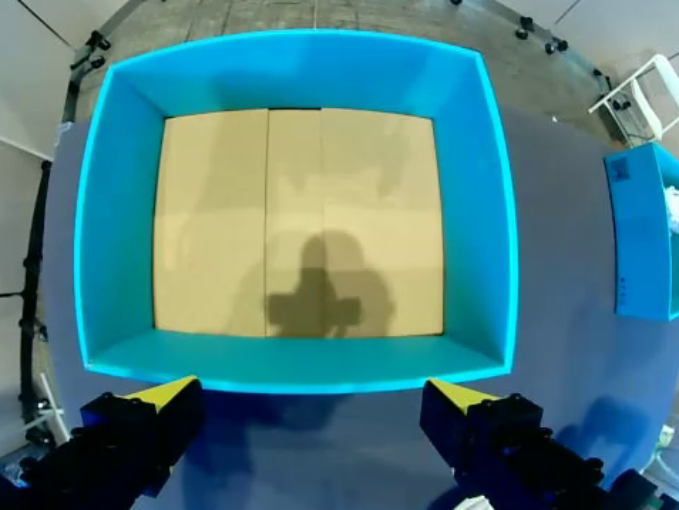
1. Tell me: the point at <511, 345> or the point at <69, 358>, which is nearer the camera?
the point at <511, 345>
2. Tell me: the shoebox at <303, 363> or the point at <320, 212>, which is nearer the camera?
the shoebox at <303, 363>
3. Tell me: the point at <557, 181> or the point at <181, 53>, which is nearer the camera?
the point at <181, 53>
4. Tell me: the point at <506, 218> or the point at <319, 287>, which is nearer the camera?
the point at <506, 218>
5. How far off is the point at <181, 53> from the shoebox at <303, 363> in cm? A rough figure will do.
31 centimetres
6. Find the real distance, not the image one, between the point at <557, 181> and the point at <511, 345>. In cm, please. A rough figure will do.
33 centimetres
